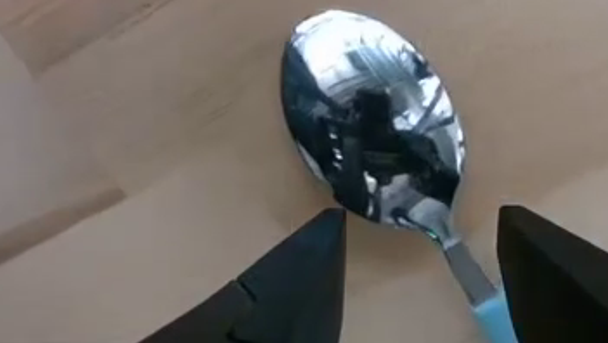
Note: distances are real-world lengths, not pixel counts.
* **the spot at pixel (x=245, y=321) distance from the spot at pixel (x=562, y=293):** 4 centimeters.
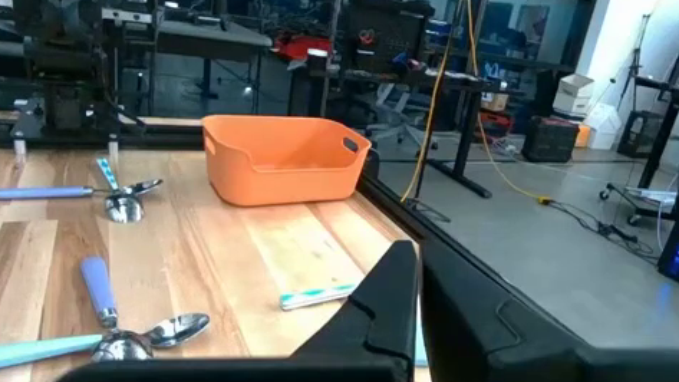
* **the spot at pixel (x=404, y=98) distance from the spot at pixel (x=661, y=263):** 231 centimeters.
